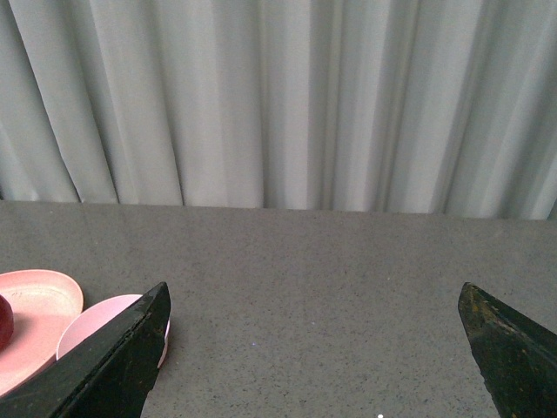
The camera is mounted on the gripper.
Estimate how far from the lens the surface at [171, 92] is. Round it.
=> 25 inches
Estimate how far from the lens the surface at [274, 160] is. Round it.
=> 28 inches
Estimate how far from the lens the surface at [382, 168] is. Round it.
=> 28 inches
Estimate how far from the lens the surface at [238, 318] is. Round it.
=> 19 inches
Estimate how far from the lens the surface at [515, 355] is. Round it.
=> 3 inches
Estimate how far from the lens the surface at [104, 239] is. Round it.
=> 25 inches
